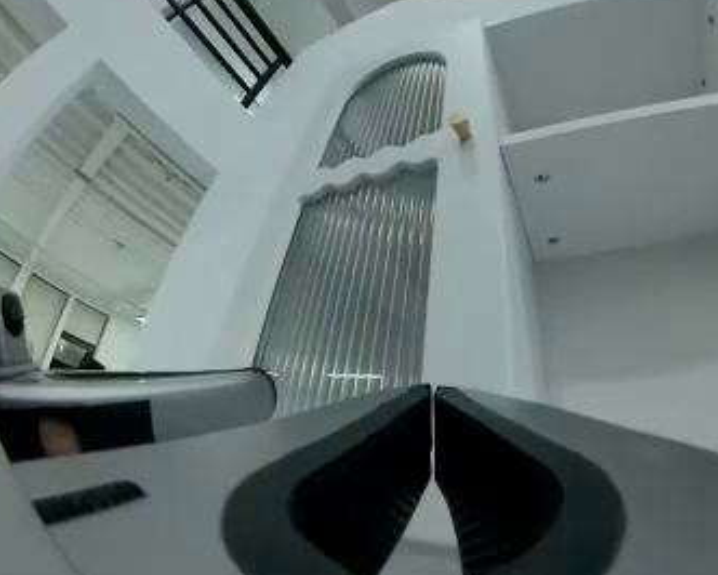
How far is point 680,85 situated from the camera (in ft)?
1.117

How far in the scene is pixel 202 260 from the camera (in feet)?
3.895

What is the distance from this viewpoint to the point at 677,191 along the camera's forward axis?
24.7 cm

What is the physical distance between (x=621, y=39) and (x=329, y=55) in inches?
72.13

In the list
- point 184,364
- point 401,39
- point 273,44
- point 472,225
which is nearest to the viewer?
point 472,225

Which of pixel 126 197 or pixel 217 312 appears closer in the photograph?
pixel 217 312

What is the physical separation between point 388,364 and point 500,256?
110 millimetres

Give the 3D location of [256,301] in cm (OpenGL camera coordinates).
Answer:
(-10.7, -1.6, -34.7)

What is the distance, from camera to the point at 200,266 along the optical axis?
117.2cm

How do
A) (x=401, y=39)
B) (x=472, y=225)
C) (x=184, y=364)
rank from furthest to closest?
1. (x=401, y=39)
2. (x=184, y=364)
3. (x=472, y=225)

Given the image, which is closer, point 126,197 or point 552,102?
point 552,102

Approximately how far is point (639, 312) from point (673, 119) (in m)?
0.247

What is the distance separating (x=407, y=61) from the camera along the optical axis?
43.8cm

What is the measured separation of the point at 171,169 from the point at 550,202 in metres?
2.329

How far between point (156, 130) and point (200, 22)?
1036 millimetres

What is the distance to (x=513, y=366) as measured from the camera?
17.9 centimetres

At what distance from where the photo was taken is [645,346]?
30.5 cm

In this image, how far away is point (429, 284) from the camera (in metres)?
0.235

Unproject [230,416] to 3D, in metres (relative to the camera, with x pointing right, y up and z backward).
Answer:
(-0.047, -0.047, -0.119)

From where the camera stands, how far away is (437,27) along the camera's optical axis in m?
1.125

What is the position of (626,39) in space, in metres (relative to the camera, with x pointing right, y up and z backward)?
(0.422, 0.398, -0.322)

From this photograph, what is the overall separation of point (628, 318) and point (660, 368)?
0.075 m

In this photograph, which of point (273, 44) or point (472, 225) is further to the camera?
point (273, 44)
